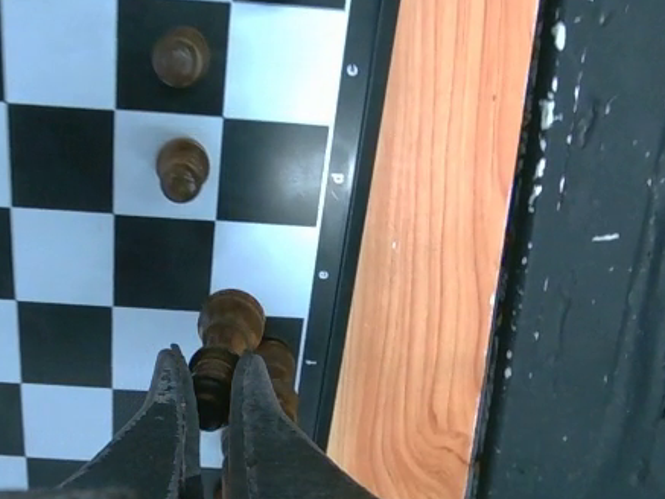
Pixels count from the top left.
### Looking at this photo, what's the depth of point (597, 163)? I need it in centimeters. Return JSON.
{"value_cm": 23.6}

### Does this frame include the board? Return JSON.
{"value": true}

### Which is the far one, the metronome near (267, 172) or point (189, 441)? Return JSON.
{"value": null}

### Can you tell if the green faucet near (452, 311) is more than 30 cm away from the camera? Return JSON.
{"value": null}

